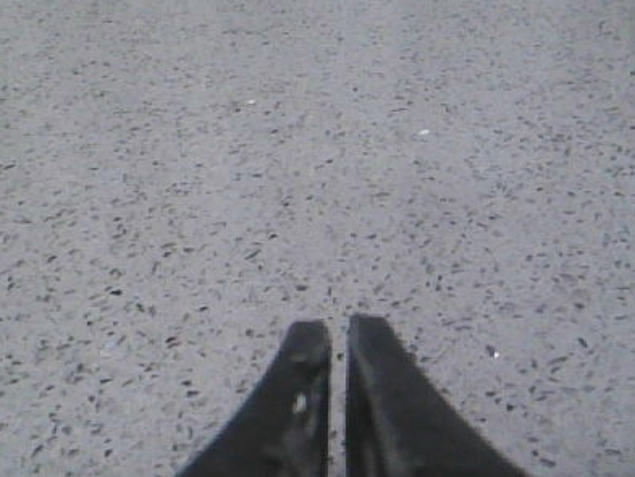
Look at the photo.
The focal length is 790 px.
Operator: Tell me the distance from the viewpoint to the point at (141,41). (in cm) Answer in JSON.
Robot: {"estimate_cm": 32.3}
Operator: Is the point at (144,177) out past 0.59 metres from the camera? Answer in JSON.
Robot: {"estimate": false}
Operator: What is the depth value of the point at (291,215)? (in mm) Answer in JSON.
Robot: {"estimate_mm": 224}
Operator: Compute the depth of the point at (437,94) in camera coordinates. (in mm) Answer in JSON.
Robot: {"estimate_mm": 275}
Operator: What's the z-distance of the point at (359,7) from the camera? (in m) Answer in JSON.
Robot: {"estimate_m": 0.343}
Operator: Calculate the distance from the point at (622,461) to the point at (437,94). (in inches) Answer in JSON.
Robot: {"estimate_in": 6.0}
